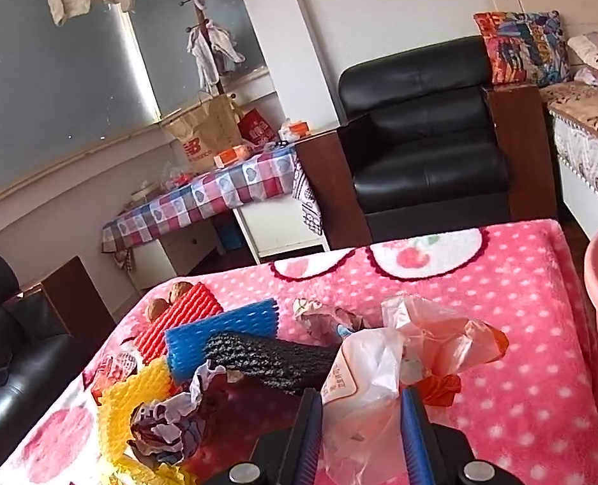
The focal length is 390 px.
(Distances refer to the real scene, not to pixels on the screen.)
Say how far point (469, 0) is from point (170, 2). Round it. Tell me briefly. It comes to 1.8 m.
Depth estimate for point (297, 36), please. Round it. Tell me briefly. Roughly 1.9 m from the viewpoint.
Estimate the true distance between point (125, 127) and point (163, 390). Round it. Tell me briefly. The distance is about 2.5 m.
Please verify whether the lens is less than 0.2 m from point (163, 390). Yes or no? No
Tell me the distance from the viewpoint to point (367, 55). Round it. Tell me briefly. It's 1.9 m away.
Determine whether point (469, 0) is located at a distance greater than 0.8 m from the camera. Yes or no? Yes
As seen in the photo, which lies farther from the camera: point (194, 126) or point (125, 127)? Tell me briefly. The farther one is point (125, 127).
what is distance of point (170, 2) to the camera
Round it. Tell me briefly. The depth is 2.2 m.
